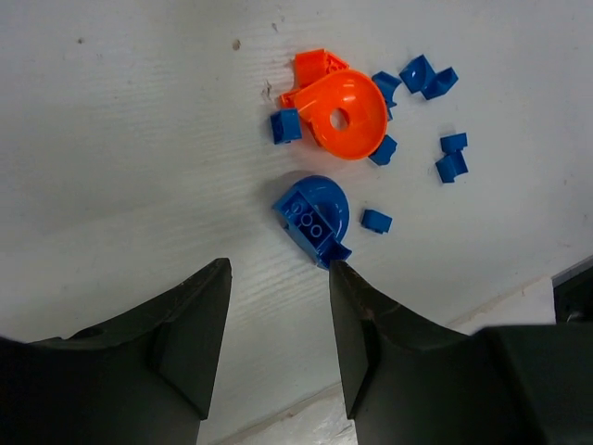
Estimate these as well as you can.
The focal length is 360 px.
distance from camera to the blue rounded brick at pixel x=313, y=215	19.1 cm
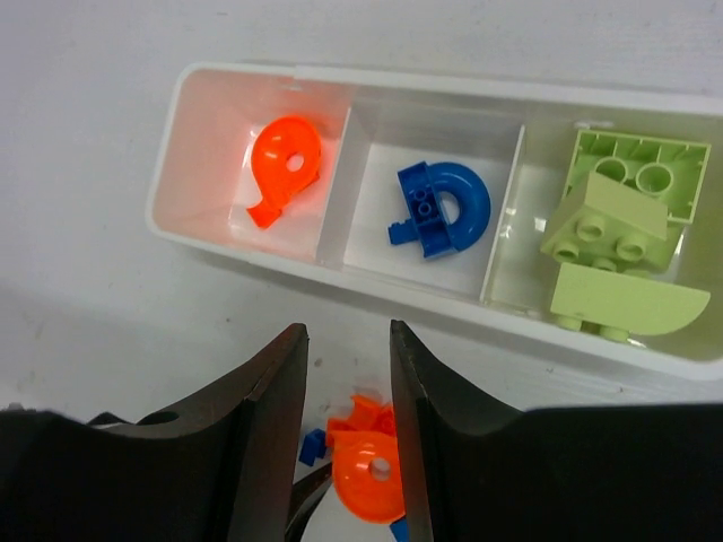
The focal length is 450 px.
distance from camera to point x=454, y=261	24.0 cm
